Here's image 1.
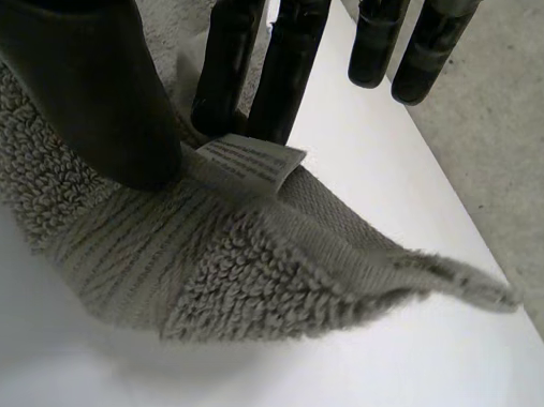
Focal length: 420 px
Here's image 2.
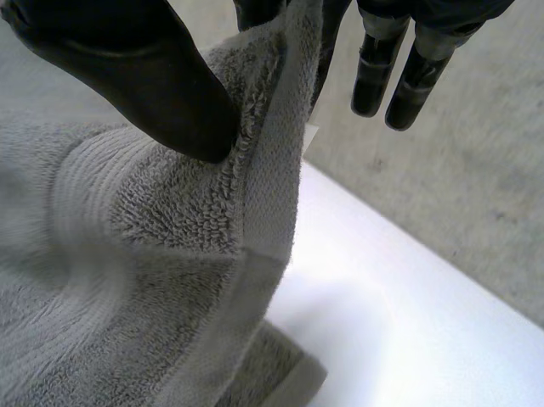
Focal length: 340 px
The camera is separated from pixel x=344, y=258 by 45.1 centimetres.
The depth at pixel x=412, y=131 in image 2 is 56.0 centimetres.
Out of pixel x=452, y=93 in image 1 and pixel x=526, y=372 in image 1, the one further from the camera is pixel x=452, y=93 in image 1.
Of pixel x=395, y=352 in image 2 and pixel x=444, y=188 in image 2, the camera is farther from pixel x=444, y=188 in image 2.
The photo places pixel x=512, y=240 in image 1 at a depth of 56.2 centimetres.
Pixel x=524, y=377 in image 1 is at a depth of 43.7 centimetres.
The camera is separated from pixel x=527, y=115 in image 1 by 52.9 centimetres.
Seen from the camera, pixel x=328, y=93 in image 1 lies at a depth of 42.6 centimetres.
